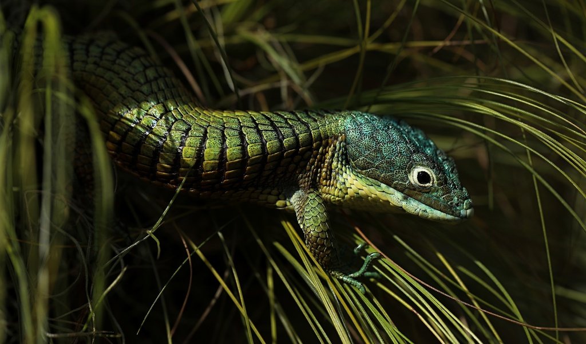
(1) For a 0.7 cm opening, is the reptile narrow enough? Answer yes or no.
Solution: No
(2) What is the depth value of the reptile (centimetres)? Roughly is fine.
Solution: About 14 cm
